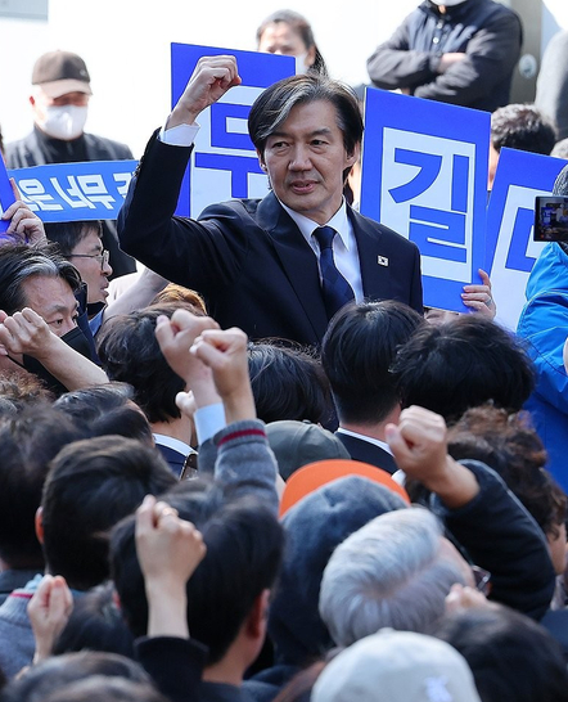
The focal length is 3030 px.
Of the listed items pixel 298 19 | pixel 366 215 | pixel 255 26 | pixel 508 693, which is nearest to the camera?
pixel 508 693

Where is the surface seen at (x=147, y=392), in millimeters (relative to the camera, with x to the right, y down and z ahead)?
(-376, 115, 8303)

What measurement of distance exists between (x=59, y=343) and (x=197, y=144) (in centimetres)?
286

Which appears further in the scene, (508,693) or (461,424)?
(461,424)

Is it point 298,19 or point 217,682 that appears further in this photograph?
point 298,19

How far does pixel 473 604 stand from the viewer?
181 inches

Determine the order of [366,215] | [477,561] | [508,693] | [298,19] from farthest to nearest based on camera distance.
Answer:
1. [298,19]
2. [366,215]
3. [477,561]
4. [508,693]

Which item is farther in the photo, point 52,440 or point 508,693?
point 52,440

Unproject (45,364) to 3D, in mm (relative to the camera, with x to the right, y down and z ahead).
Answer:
(-693, 39, 8802)

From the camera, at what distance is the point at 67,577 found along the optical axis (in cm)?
569

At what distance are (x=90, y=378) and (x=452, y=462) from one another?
359cm

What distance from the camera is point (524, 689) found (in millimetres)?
4301

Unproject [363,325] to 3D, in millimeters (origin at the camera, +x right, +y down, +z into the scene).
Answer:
(201, -64, 7700)

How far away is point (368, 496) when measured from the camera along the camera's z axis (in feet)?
17.7

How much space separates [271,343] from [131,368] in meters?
0.59

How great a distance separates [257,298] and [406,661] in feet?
17.7

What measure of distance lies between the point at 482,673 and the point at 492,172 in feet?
34.8

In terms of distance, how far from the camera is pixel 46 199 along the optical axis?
12060 millimetres

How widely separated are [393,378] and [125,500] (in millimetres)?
2002

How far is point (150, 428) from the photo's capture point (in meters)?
7.64

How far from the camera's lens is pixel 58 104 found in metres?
15.8

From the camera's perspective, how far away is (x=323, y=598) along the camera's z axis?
15.9ft

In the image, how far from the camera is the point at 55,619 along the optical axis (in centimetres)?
503
